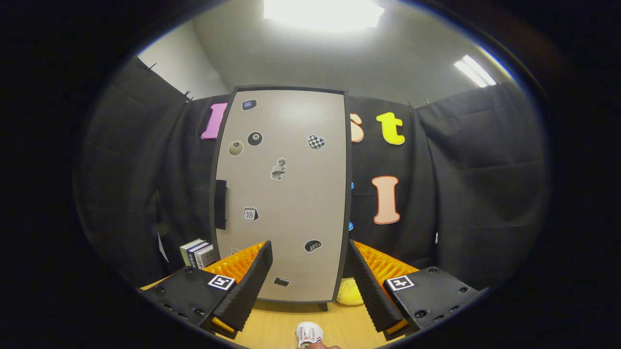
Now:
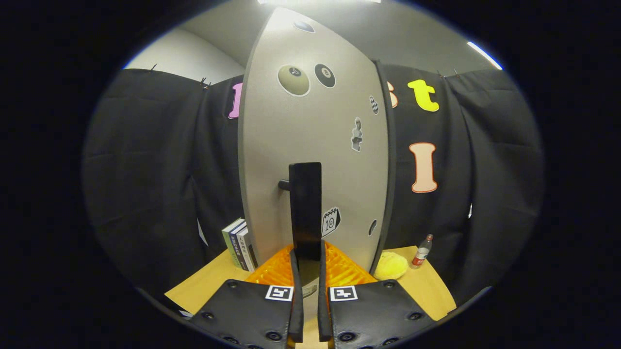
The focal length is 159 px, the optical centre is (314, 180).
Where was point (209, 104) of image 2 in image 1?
[186, 120]
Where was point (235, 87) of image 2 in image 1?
[212, 107]
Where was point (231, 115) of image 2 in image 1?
[203, 135]
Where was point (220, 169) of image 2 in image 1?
[187, 184]
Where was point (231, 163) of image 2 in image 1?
[197, 180]
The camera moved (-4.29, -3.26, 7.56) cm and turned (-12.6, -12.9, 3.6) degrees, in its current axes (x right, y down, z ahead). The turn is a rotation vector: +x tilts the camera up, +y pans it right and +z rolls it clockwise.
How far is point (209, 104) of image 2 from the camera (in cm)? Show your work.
Match in image 1: (186, 120)
Lens distortion: too large to triangulate
Depth by eye ≈ 75.2 cm
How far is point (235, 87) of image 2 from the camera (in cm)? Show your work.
Match in image 1: (212, 107)
Lens distortion: too large to triangulate
Depth by eye ≈ 71.1 cm
